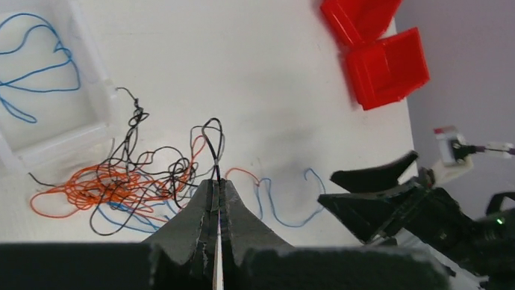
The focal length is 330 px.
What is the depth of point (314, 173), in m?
0.597
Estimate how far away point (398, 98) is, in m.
0.626
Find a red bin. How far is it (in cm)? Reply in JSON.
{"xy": [386, 66], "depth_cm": 73.2}
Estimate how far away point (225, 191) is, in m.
0.123
